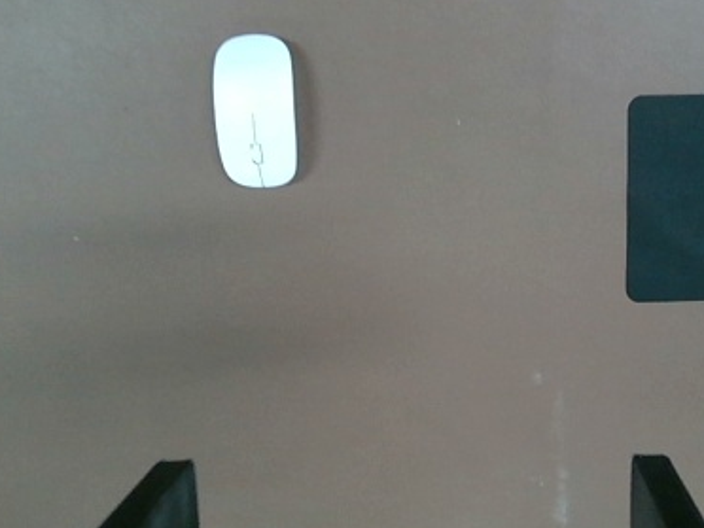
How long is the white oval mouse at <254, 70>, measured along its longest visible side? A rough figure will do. Approx. 4 in.
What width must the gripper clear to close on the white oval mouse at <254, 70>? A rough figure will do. Approx. 2 in.
